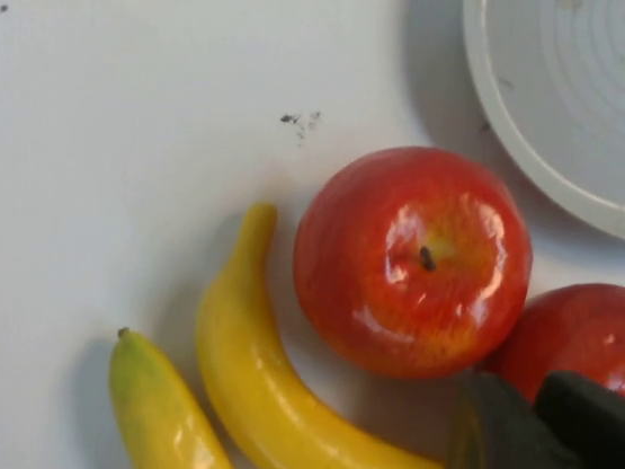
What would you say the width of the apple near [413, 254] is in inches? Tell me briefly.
Best guess: 3.1 inches.
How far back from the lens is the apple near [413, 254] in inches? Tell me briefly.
Looks like 8.6 inches.
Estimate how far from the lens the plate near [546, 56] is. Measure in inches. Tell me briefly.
About 10.8 inches from the camera.
